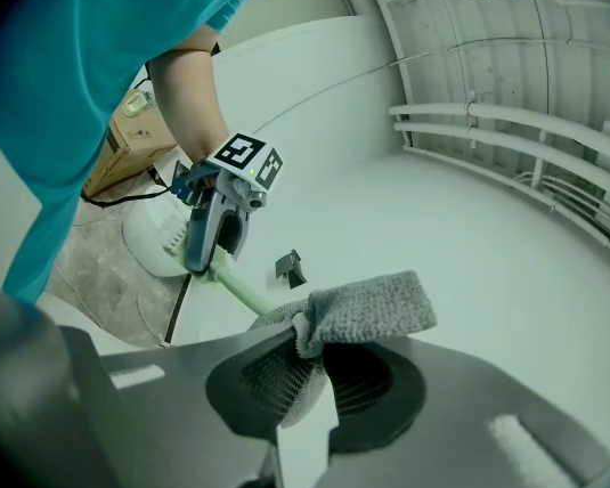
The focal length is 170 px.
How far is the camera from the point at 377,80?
3.991 ft

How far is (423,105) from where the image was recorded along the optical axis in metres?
0.97

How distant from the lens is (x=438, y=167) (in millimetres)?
1128

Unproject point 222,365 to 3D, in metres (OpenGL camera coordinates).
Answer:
(-0.032, -0.046, -0.057)

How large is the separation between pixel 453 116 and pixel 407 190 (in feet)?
3.30

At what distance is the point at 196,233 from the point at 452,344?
737mm

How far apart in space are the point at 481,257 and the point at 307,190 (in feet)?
4.98

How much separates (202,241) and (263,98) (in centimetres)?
163.2

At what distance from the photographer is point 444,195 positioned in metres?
0.89

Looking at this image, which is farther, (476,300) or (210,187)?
(476,300)

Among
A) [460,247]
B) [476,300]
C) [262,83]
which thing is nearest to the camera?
[476,300]

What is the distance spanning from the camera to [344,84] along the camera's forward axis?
4.031ft

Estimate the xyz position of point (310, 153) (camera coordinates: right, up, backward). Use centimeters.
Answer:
(4.2, 87.5, -154.6)

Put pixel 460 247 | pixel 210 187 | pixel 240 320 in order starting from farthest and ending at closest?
pixel 240 320 → pixel 460 247 → pixel 210 187

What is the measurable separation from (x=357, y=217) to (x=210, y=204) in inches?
39.98

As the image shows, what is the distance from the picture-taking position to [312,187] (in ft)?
5.66

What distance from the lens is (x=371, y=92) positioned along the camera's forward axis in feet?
4.23

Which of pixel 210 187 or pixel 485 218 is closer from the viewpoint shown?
pixel 210 187

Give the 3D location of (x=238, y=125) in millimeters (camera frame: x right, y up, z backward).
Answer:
(-605, 1024, -1304)

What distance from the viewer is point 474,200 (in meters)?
0.74

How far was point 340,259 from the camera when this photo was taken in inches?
35.44

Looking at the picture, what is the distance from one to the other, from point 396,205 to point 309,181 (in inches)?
37.82

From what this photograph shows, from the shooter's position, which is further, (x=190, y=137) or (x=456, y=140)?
(x=456, y=140)
